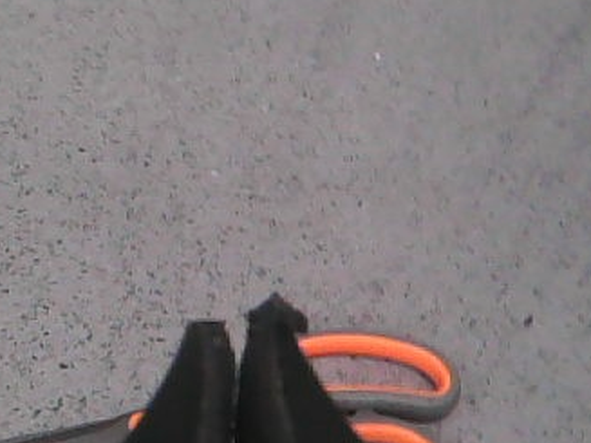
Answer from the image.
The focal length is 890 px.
- what in-plane offset gets the end effector aligned with the scissors at (387, 413) in the wrist cam view
Answer in a sentence.
- The in-plane displacement between the gripper axis and the scissors at (387, 413) amounts to 0.057 m to the right and 0.143 m down.
